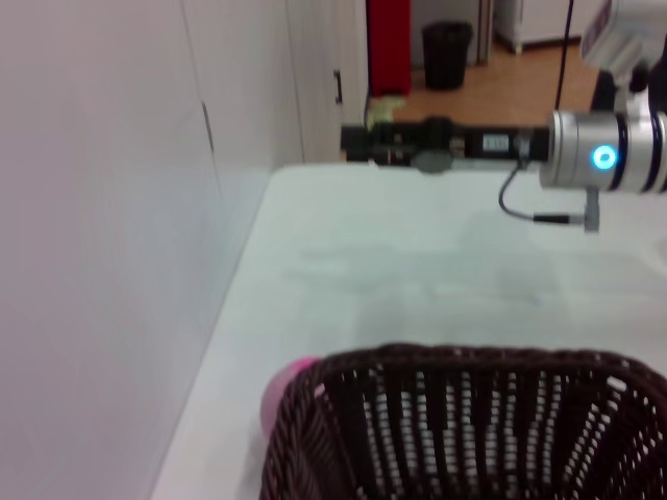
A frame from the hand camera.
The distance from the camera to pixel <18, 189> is 30.4 centimeters.
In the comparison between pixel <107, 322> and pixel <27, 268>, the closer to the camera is pixel <27, 268>.
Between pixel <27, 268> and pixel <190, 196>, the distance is 22.0 centimeters.
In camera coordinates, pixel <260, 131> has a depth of 74.6 centimeters.
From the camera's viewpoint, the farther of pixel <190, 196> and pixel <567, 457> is pixel <190, 196>.
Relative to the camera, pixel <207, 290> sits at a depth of 55.7 centimeters.
